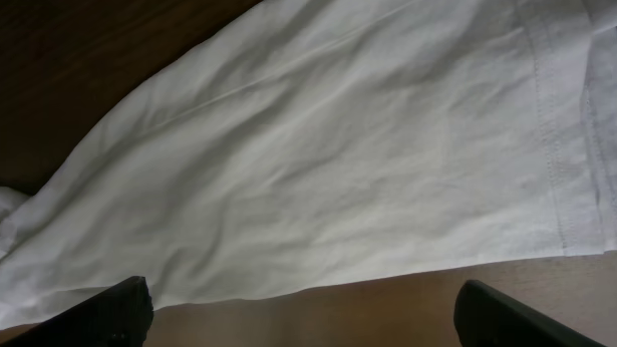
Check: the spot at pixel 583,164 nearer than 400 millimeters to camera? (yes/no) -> yes
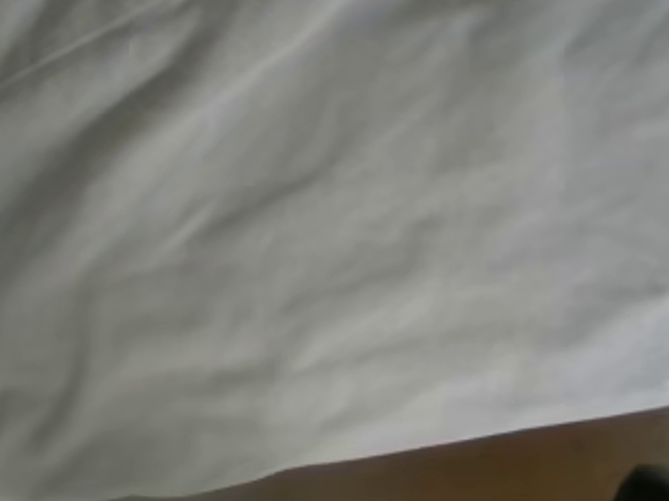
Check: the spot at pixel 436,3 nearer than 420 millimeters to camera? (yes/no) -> yes
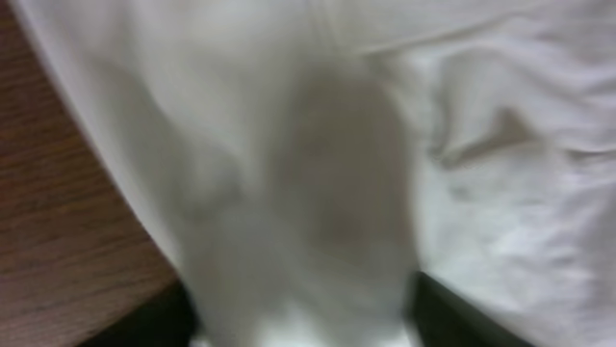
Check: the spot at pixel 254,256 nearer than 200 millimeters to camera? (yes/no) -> yes
